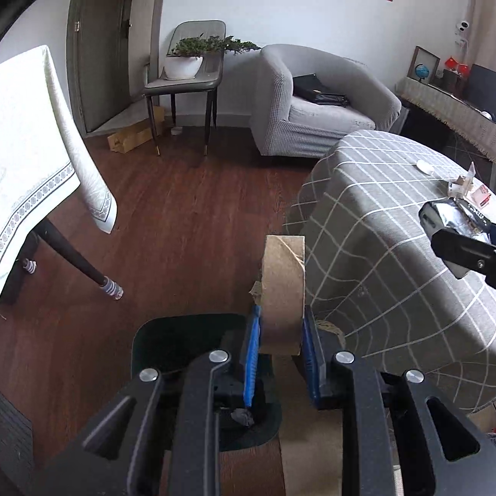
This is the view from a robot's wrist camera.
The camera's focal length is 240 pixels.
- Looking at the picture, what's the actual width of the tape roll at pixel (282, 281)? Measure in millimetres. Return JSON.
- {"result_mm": 20}
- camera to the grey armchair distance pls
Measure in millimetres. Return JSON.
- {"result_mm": 948}
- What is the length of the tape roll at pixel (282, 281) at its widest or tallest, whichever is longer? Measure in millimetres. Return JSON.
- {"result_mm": 61}
